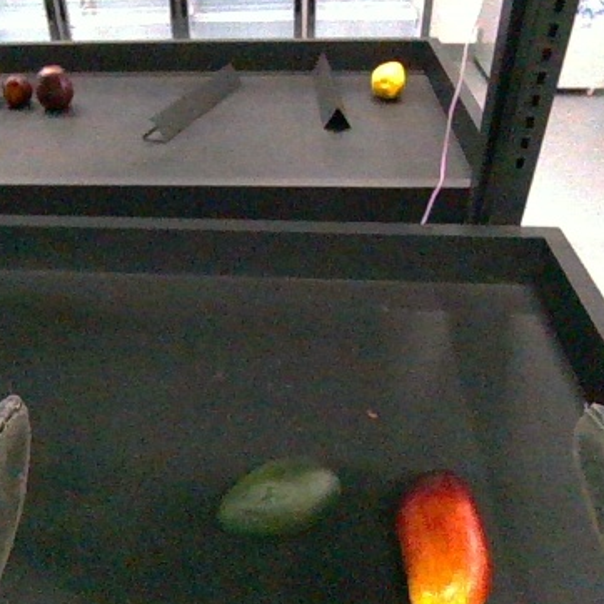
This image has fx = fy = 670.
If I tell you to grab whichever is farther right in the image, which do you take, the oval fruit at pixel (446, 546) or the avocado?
the oval fruit
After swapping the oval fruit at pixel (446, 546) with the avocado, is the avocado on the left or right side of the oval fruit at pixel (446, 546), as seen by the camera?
right
